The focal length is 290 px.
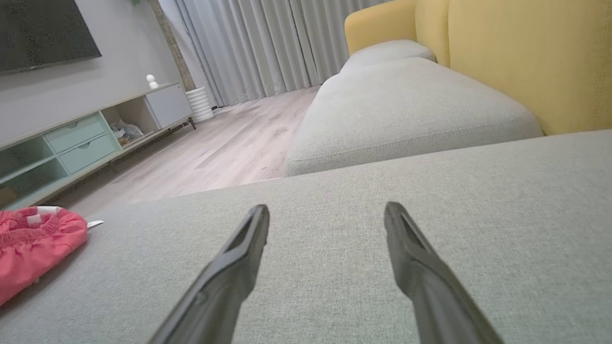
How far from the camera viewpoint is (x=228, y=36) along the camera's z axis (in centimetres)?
368.6

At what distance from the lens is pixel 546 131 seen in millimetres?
559

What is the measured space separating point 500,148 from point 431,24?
1.587 metres

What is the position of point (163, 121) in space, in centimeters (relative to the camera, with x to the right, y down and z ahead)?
(-130.0, -46.1, 270.6)

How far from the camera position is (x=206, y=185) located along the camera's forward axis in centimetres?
158.9

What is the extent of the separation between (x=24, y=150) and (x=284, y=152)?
1.685 meters

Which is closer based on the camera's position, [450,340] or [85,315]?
[450,340]

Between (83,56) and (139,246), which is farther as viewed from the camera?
(83,56)

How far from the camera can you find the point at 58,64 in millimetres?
2190

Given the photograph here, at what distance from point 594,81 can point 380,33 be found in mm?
2408

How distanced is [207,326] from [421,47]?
2053mm

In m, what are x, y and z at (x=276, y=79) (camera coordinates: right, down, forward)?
(-0.380, -1.190, 3.791)

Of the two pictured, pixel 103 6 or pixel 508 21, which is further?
pixel 103 6

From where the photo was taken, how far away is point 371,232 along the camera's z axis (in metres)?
0.269

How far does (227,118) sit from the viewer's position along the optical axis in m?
3.258

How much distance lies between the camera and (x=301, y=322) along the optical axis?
0.204 metres

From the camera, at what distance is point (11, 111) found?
1932mm

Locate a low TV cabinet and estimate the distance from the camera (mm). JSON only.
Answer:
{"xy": [67, 144], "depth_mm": 1924}
